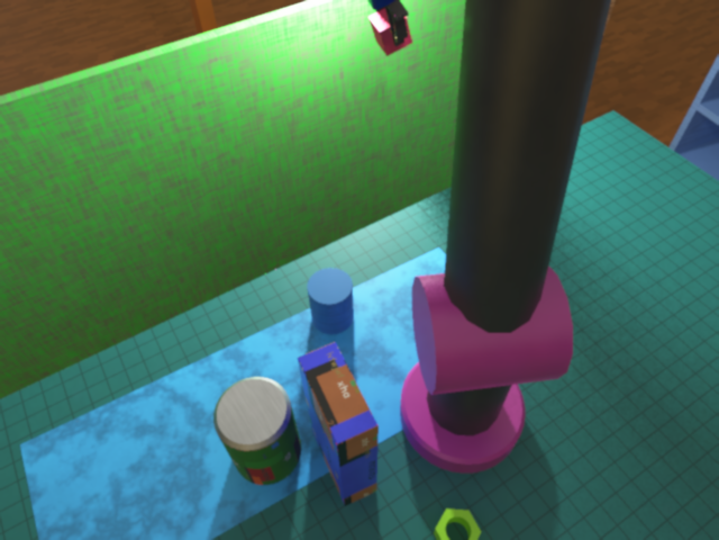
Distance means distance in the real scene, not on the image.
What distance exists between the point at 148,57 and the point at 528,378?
693 millimetres

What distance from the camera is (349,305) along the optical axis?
680 millimetres

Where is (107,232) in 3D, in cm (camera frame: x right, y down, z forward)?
(-44.4, -6.6, 98.0)

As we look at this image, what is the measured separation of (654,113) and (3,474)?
94.83 inches

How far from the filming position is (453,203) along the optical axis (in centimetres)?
39.9

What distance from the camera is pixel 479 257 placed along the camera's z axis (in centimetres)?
39.8

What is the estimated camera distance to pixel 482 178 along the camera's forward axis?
1.175 ft

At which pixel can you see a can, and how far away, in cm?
[258, 430], 51.6 cm

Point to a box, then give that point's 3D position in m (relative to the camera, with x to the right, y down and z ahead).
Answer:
[340,422], at (-0.015, 0.124, 0.454)

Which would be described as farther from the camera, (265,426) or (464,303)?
(265,426)

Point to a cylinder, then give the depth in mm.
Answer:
[330,300], 657 mm

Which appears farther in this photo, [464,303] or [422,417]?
[422,417]

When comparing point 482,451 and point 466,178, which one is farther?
point 482,451

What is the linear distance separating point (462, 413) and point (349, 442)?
143 millimetres

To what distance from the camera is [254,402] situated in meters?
0.53

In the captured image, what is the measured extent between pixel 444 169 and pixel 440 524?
39.22 inches

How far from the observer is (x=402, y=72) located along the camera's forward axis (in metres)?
1.10

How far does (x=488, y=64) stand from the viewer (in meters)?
0.32

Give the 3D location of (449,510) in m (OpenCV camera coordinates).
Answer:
(0.090, 0.239, 0.556)

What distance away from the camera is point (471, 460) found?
57.2 centimetres
